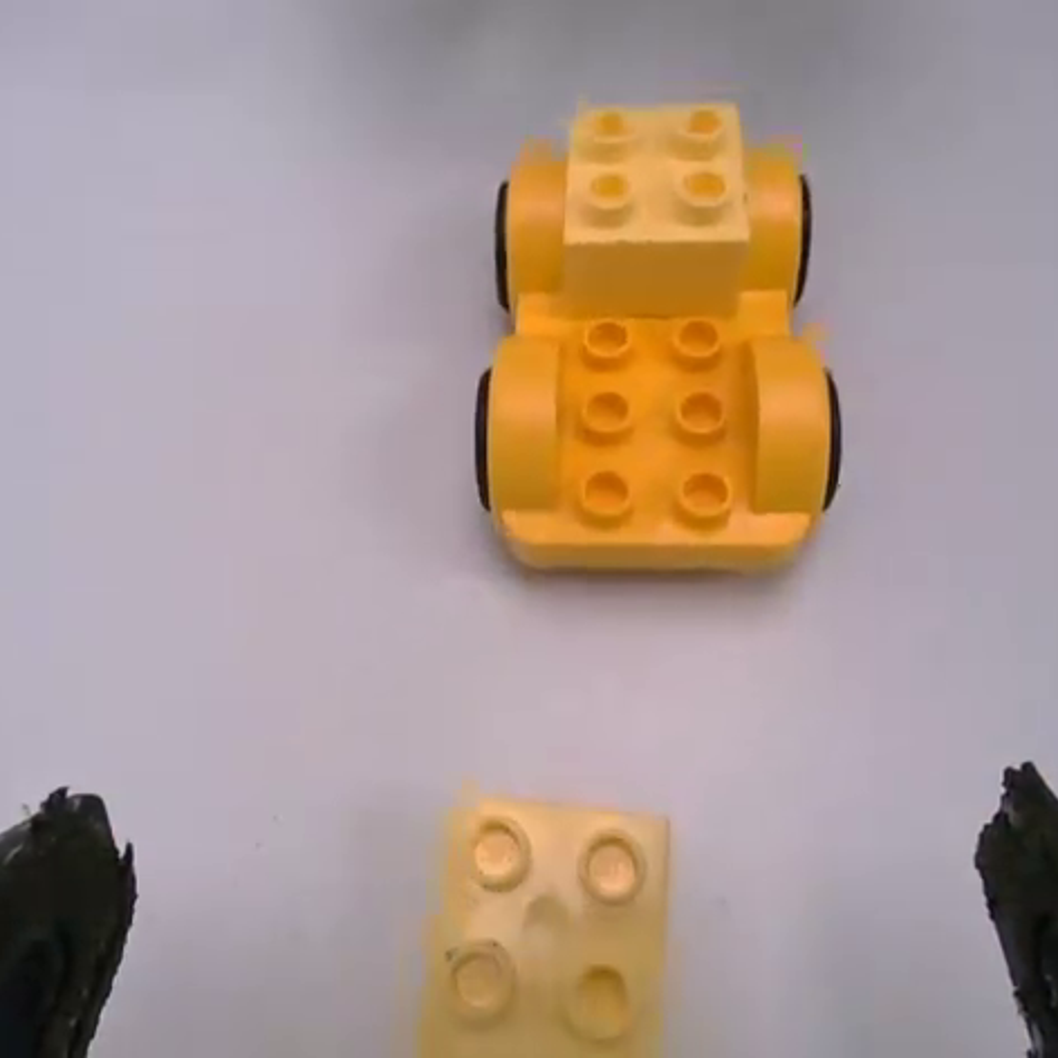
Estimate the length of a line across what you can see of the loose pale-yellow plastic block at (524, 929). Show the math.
True span ≈ 3.1 cm
Opposite edges: (434, 925), (665, 937)
Apparent span = √((665 − 434)² + (937 − 925)²) = 231 px
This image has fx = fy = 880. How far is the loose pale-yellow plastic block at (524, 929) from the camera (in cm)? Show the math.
Distance = focal length × true span ÷ apparent span = 880 × 3.1 ÷ 231 = 11.8 cm
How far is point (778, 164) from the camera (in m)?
0.16
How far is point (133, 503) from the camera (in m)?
0.18
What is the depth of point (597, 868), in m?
0.12
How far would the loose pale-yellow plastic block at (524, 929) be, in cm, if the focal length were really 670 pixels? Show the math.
Distance = focal length × true span ÷ apparent span = 670 × 3.1 ÷ 231 = 9.0 cm
